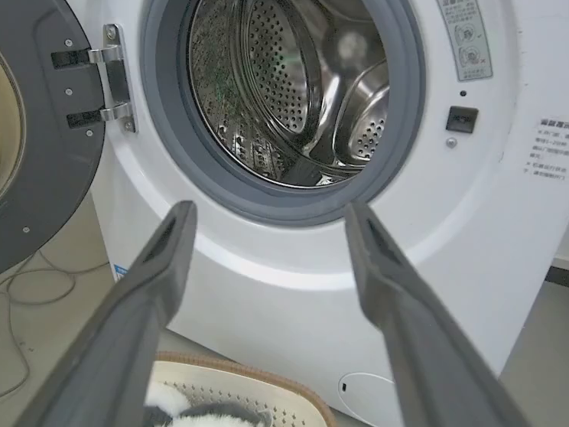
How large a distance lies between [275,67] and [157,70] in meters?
0.369

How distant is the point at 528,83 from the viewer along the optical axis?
278 millimetres

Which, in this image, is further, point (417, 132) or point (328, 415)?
point (328, 415)

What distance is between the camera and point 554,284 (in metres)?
0.855

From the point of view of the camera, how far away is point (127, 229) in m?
0.597

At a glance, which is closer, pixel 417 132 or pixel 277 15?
pixel 417 132

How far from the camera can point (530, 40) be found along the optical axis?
266 millimetres

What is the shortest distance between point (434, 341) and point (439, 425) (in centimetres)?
1.5

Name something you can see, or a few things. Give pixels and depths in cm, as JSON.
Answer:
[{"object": "machine", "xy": [502, 226], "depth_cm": 33.9}]

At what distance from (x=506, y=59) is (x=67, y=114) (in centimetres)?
46.2

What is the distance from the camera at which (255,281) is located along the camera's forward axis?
51.8 cm

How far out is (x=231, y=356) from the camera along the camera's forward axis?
63.5 cm

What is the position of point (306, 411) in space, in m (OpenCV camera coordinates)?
(0.026, 0.240, 0.470)

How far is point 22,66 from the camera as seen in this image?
0.388 meters

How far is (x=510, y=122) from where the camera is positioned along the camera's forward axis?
0.997 ft

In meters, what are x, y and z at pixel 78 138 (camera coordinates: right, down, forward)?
(-0.262, -0.095, 0.460)

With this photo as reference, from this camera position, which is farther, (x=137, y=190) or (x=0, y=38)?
(x=137, y=190)

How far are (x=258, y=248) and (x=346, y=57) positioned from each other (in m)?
0.424
